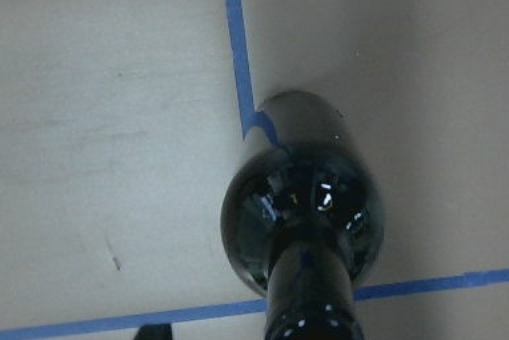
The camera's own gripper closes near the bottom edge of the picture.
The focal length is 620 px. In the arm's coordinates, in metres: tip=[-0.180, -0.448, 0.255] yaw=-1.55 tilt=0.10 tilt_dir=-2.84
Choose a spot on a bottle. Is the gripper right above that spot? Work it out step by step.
Bottle: pixel (301, 215)
Spot straight below the gripper: (350, 295)
Offset right in the image ≈ -0.013 m
Offset up in the image ≈ 0.002 m
Image right, in the arm's axes = (cos(yaw), sin(yaw)) = (cos(-1.55), sin(-1.55)) = (0.021, -1.000)
Image up, in the arm's axes = (-sin(yaw), cos(yaw)) = (1.000, 0.021)
Move = offset right × image right + offset up × image up = -0.013 × (0.021, -1.000) + 0.002 × (1.000, 0.021) = (0.002, 0.013) m
Goal = tip + move = (-0.180, -0.448) + (0.002, 0.013) = (-0.178, -0.435) m
Length of the move = √(0.002² + 0.013²) = 0.013 m
Lined up (within 0.02 m)? 0.013 < 0.02, so yes
